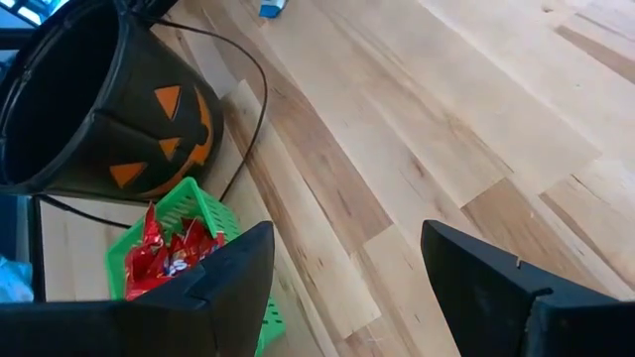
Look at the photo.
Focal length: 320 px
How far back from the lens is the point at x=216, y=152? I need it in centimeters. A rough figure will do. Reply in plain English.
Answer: From where the picture was taken, the point at x=216, y=152 is about 33 cm away.
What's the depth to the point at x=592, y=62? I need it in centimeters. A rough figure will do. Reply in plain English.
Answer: The camera sees the point at x=592, y=62 at a depth of 22 cm.
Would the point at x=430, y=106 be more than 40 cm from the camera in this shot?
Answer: Nope
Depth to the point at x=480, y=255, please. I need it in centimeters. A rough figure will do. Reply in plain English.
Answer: From the lens, the point at x=480, y=255 is about 8 cm away.
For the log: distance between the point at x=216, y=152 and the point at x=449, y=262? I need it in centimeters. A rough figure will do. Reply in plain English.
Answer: Measured point to point, the point at x=216, y=152 and the point at x=449, y=262 are 28 cm apart.
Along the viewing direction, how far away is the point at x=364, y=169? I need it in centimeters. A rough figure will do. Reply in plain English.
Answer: The distance from the camera to the point at x=364, y=169 is 27 cm.
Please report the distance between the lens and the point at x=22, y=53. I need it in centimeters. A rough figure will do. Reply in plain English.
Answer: From where the picture was taken, the point at x=22, y=53 is about 30 cm away.
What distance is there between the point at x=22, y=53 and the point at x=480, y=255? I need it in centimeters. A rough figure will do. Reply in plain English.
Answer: The 3D distance between the point at x=22, y=53 and the point at x=480, y=255 comes to 41 cm.
